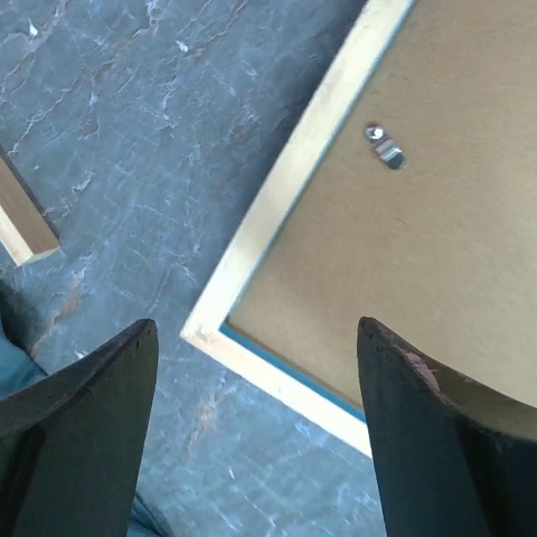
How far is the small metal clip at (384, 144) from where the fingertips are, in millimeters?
115 mm
